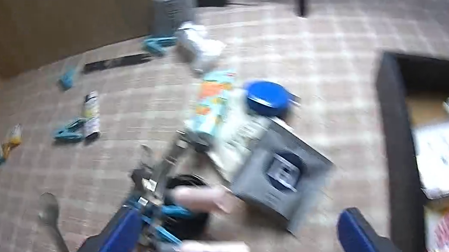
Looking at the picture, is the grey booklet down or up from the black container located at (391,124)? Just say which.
down
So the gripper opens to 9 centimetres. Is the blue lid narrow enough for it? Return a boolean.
true
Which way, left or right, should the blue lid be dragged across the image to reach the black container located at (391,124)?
right
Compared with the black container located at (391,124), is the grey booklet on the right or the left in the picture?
left
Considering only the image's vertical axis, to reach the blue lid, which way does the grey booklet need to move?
up
